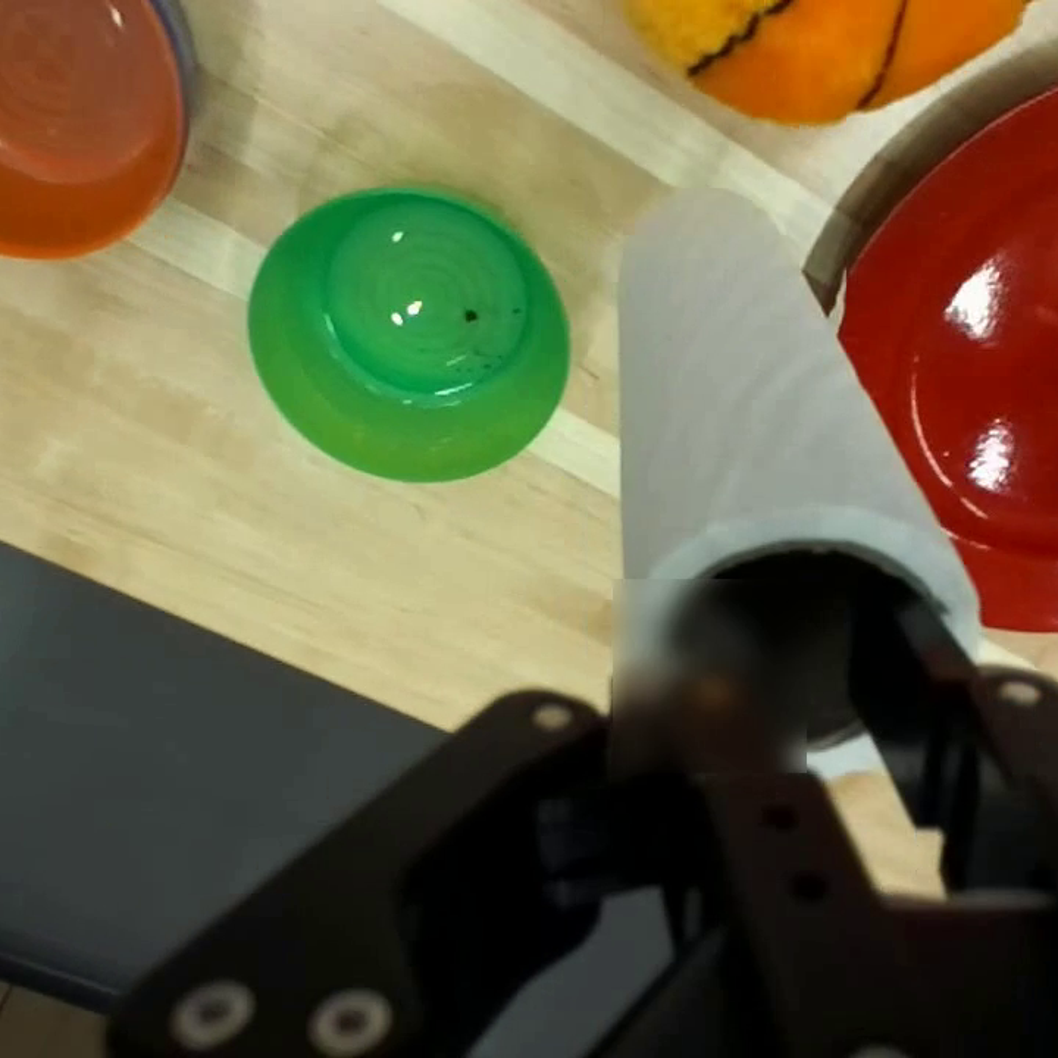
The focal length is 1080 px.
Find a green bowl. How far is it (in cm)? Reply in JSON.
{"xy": [406, 447], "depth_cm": 43.8}
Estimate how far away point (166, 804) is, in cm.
204.7
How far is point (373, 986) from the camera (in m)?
0.083
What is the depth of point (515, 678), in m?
0.548
